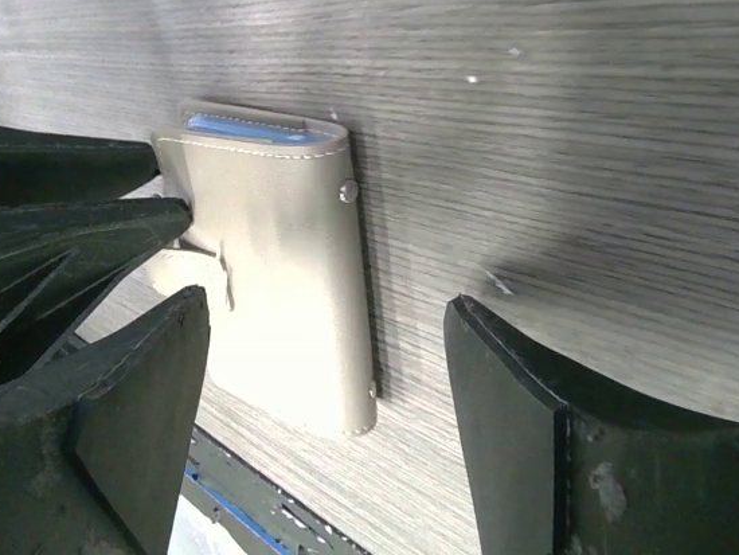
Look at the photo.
Operator: side-to-side offset of the card holder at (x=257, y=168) from fingertips
A rough figure will do.
Robot: Left: 20 mm
Operator: Is the gripper going to be short of the card holder even after moving 27 mm in the direction it points?
(A) Yes
(B) No
Robot: A
